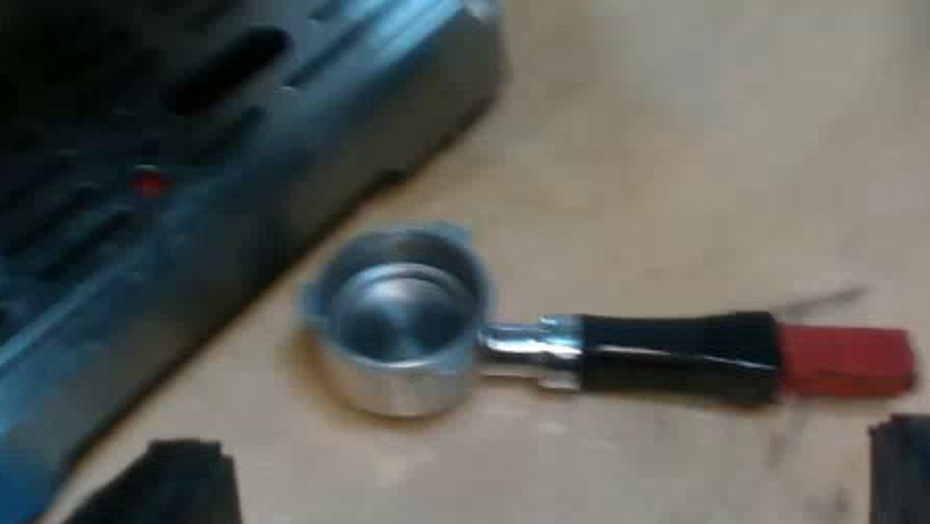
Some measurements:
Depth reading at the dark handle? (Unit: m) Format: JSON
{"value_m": 0.424}
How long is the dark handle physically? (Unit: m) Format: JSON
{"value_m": 0.067}
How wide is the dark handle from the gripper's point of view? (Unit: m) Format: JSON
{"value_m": 0.025}
